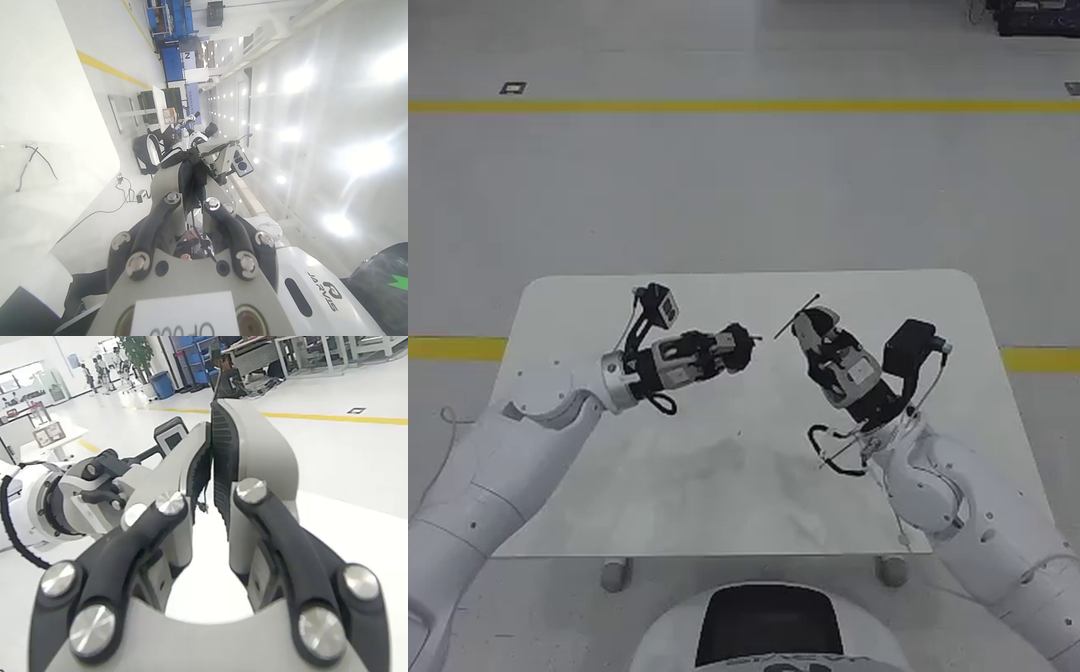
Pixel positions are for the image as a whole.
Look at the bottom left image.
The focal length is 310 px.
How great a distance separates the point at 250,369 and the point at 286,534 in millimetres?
4264

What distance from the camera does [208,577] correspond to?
0.625 meters

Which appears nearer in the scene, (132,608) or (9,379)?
(132,608)

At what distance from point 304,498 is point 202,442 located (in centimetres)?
63.9

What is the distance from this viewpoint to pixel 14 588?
7.110 ft

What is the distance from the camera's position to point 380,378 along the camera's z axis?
283.1 centimetres

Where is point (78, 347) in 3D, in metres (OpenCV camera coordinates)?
(-2.746, -3.383, 5.957)

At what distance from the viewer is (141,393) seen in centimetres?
562.8

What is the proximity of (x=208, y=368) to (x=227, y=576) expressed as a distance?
4.191 meters

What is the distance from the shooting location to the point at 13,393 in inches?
234.44

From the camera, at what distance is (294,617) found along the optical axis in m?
0.070

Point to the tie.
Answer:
[216, 383]

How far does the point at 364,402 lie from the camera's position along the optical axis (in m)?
2.550

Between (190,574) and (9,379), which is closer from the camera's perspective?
(190,574)

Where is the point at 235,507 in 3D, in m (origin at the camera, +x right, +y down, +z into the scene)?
(0.009, 0.000, 0.092)

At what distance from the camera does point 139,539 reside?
0.278 feet

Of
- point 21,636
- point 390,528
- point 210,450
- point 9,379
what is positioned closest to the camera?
point 210,450

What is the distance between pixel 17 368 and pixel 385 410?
685.5 centimetres
